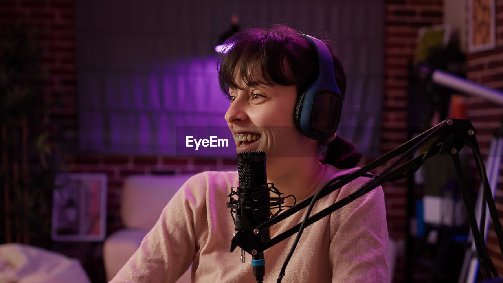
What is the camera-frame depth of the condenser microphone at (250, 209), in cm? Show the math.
Opposite edges: (251, 150), (259, 282)
Physical size across the view ≈ 20.9 cm
Size in pixels = √((259 − 251)² + (282 − 150)²) = 132 px
Focal length ≈ 430 px
Distance from the camera = focal length × physical size / size in pixels = 430 × 20.9 / 132 = 68.1 cm
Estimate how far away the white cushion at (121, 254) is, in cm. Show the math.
Opposite edges: (147, 231), (106, 280)
Physical size across the view ≈ 39.9 cm
Size in pixels = √((147 − 106)² + (280 − 231)²) = 64 px
Distance from the camera = focal length × physical size / size in pixels = 430 × 39.9 / 64 = 268.1 cm
